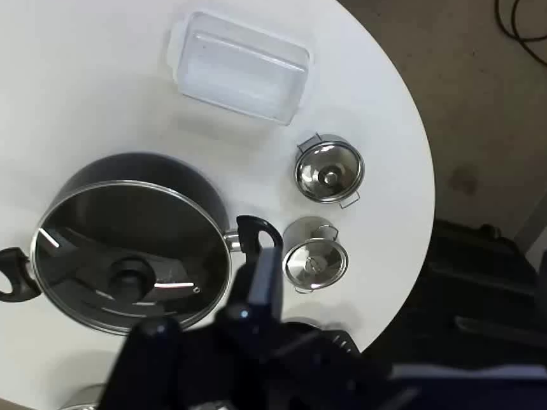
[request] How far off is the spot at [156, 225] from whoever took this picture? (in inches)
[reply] Roughly 26.7 inches from the viewpoint.
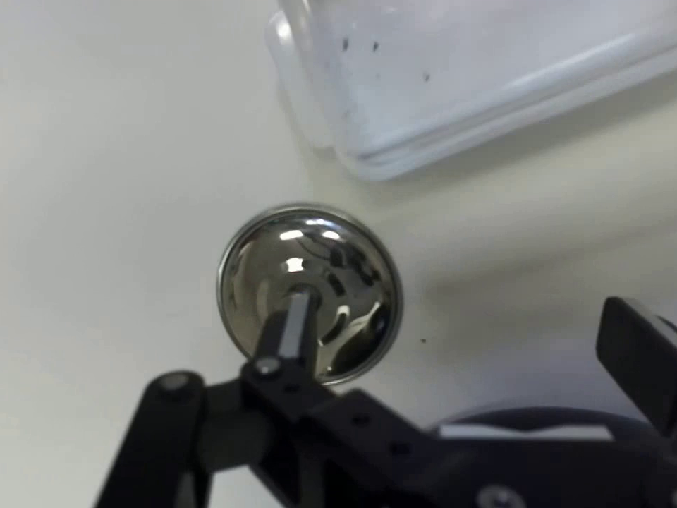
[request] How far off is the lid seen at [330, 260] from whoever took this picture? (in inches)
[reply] Roughly 9.8 inches from the viewpoint.
